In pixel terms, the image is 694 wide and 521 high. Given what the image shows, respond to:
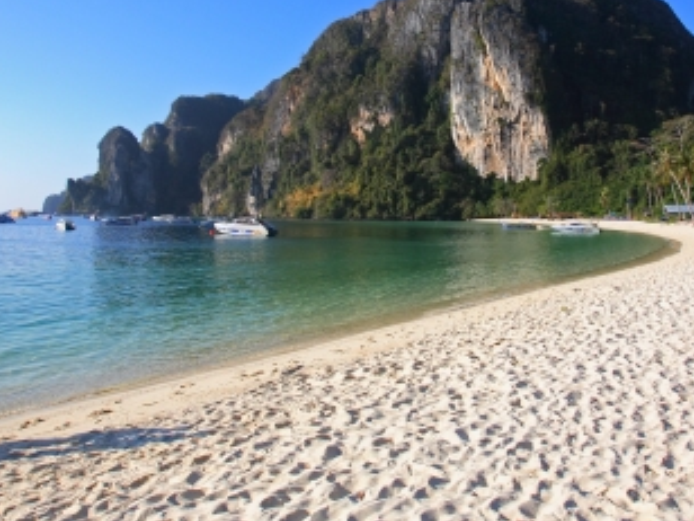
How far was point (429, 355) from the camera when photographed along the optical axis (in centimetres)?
1127

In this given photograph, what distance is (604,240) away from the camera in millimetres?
56884

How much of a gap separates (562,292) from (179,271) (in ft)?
72.0

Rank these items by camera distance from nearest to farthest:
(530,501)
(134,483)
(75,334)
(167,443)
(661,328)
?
(530,501) < (134,483) < (167,443) < (661,328) < (75,334)

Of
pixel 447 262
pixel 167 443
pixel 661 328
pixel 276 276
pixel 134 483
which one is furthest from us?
pixel 447 262

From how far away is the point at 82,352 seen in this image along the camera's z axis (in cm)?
1474

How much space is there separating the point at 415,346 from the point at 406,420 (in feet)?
16.6

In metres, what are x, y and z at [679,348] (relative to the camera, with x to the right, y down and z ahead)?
(5.25, 1.37, 10.08)

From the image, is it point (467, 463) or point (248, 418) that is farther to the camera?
point (248, 418)

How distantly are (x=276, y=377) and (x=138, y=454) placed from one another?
12.5ft

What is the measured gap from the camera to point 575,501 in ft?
16.3

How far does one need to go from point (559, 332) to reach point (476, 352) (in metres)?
2.28

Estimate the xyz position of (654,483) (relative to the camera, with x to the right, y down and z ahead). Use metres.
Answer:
(2.43, 1.74, 5.18)

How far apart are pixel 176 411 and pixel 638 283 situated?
16184mm

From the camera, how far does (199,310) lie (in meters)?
21.0

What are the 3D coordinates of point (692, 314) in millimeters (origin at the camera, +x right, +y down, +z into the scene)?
(7231, 1111, 13255)

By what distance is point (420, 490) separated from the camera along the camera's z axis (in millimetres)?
5383

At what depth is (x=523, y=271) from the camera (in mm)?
30425

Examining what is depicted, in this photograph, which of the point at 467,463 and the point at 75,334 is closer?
the point at 467,463

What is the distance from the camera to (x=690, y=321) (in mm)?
12492

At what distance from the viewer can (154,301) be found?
917 inches

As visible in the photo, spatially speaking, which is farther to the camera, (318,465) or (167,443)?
(167,443)

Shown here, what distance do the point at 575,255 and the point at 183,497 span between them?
37007mm
